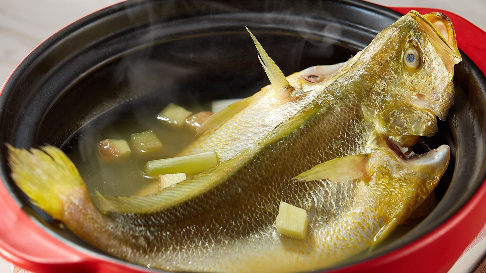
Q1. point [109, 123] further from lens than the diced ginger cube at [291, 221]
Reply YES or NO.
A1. YES

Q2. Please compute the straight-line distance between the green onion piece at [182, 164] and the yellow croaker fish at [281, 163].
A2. 8.2 cm

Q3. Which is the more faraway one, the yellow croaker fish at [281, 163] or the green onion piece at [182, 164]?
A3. The green onion piece

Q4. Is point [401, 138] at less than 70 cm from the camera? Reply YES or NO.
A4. YES

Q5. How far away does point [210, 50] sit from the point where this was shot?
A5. 51.1 cm

